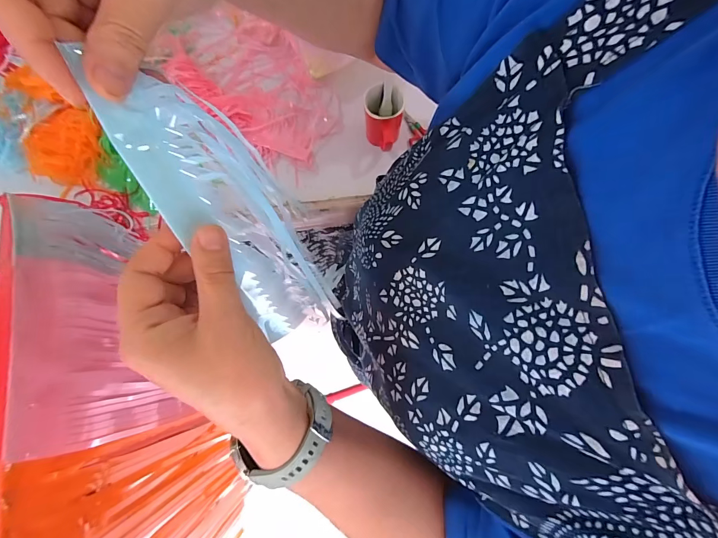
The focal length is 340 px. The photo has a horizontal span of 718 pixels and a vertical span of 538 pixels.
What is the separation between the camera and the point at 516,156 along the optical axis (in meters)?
0.181

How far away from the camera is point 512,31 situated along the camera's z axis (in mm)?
184

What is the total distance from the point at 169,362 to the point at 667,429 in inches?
8.67

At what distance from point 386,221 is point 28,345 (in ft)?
0.969

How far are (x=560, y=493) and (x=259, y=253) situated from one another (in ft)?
0.700

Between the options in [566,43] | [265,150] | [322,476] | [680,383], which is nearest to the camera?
[680,383]

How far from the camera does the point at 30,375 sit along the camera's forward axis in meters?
0.250

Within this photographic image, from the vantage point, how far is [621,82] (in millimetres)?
146

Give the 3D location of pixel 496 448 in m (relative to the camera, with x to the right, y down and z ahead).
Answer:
(0.079, 0.103, 0.194)

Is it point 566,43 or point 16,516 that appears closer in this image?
point 566,43

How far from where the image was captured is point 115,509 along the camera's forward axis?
0.277 metres

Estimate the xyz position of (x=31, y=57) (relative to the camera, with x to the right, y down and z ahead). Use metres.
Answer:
(-0.137, -0.088, 0.140)

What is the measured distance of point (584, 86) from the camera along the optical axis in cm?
15.7

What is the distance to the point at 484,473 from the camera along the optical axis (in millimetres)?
208

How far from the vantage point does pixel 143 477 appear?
0.312 meters

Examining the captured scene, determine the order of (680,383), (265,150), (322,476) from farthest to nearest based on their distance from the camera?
(265,150) → (322,476) → (680,383)

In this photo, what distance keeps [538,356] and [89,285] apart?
394 millimetres

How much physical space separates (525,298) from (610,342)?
0.042 meters

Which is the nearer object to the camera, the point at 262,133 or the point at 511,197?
the point at 511,197

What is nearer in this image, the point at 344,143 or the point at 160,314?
the point at 160,314

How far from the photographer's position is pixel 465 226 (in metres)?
0.210

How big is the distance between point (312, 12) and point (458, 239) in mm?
210

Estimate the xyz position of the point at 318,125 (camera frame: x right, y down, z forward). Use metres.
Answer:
(-0.085, -0.300, 0.699)
